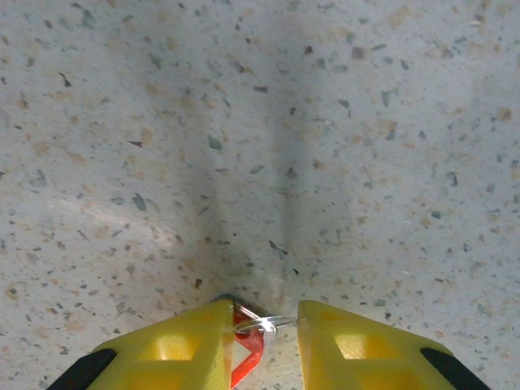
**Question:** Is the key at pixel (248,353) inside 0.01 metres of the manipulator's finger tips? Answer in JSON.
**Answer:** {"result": false}

